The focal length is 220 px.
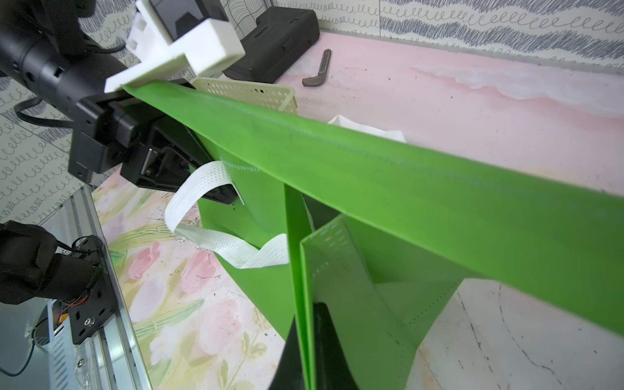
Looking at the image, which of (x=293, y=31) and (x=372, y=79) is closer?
(x=372, y=79)

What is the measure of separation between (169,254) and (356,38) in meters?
0.61

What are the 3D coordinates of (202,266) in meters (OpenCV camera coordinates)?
(-0.173, 0.115, 0.354)

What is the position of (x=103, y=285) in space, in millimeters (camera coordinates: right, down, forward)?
(-360, 156, 383)

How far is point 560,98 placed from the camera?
0.32 metres

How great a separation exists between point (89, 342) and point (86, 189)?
1.328 ft

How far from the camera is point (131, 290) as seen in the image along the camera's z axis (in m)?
0.37

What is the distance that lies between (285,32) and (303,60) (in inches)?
2.84

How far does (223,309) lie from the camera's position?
310 millimetres

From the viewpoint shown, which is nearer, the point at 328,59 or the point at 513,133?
the point at 513,133

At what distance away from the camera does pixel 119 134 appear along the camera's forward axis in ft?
0.47

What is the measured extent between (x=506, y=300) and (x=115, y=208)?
2.314 ft

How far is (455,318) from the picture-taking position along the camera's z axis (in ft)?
0.76

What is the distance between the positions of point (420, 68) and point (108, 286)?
68.7 centimetres

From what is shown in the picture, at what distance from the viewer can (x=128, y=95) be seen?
0.486 ft

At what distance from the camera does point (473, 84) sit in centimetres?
37.2

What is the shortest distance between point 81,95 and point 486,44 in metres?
0.59

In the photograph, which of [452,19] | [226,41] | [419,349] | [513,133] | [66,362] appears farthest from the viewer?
[452,19]

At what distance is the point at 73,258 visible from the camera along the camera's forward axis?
37.6 cm

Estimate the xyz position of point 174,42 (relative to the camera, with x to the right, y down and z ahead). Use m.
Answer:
(-0.083, -0.085, 0.134)

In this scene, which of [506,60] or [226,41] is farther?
[506,60]

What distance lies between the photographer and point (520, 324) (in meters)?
0.21

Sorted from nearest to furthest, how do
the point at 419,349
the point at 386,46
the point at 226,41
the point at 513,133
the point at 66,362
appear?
the point at 226,41 < the point at 419,349 < the point at 513,133 < the point at 66,362 < the point at 386,46
